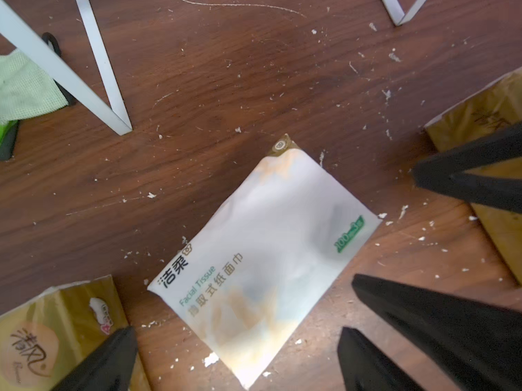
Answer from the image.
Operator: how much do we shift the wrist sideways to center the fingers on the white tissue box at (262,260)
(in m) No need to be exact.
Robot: 0.02 m right.
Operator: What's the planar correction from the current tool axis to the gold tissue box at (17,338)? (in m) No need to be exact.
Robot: 0.11 m left and 0.03 m down.
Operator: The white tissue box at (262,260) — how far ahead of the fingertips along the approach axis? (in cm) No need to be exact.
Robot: 5 cm.
